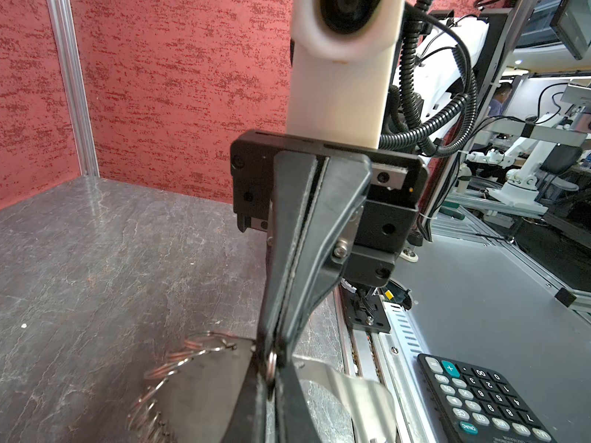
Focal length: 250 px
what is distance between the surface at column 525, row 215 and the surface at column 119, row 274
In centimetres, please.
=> 139.6 centimeters.
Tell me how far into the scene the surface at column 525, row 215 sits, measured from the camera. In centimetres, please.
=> 109.0 centimeters.
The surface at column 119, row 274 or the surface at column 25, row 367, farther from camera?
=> The surface at column 119, row 274.
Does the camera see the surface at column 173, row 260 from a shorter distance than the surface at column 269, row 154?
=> No.
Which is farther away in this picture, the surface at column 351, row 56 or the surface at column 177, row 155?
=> The surface at column 177, row 155.
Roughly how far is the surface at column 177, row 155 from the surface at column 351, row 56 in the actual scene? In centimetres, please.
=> 73.3 centimeters.
